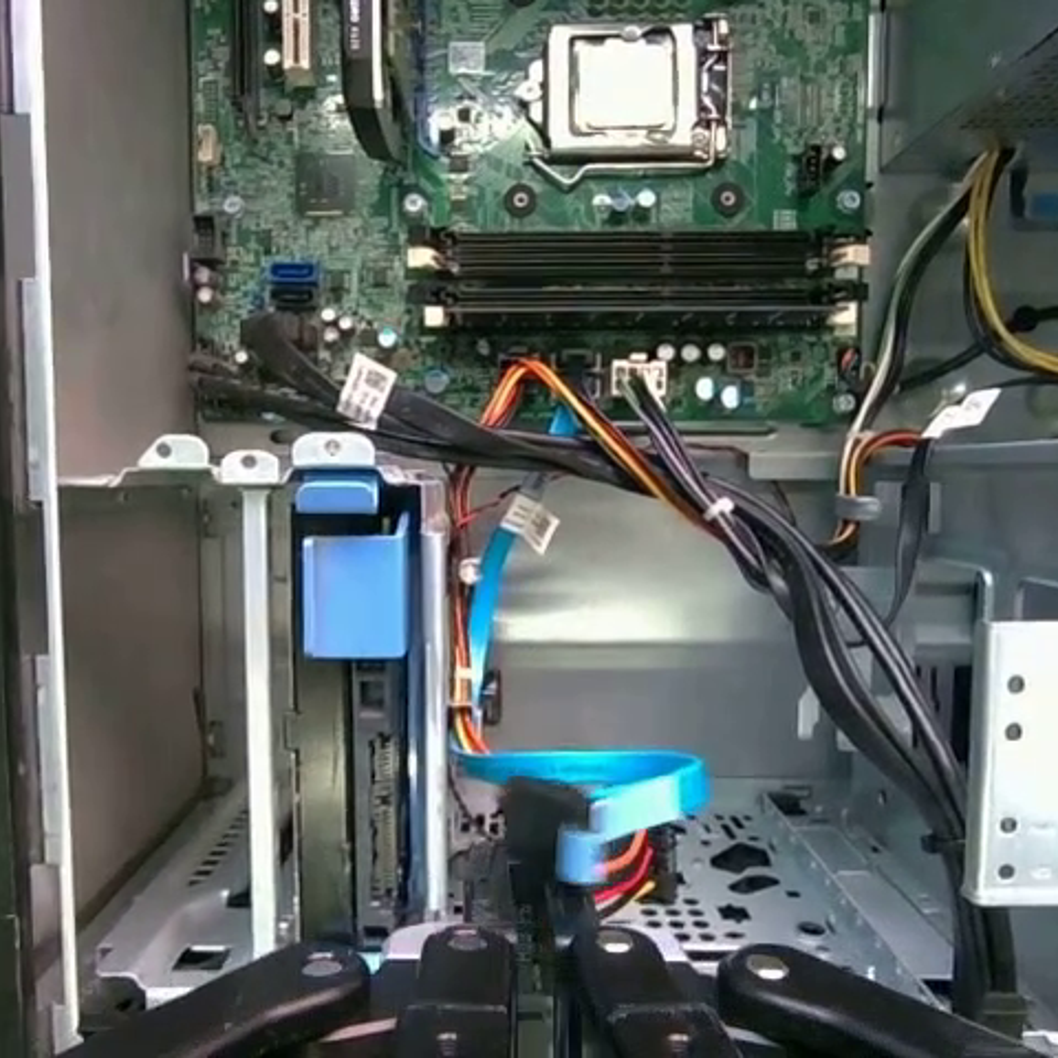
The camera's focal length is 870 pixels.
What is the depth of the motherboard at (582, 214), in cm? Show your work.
Physical size ≈ 24.1 cm
Edge pixels: (195, 214), (865, 214)
Apparent size = 865 - 195 = 670 px
Distance from the camera = focal length * physical size / apparent size = 870 * 24.1 / 670 = 31.3 cm
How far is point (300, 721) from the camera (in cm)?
19.4
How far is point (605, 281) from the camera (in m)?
0.313
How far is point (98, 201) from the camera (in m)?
0.240
